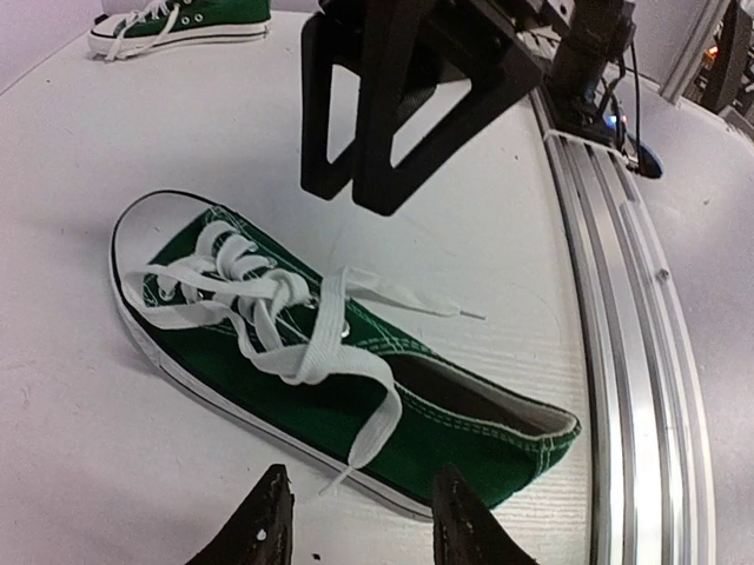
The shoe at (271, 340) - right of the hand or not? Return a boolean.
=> false
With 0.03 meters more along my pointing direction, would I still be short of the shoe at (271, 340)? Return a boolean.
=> true
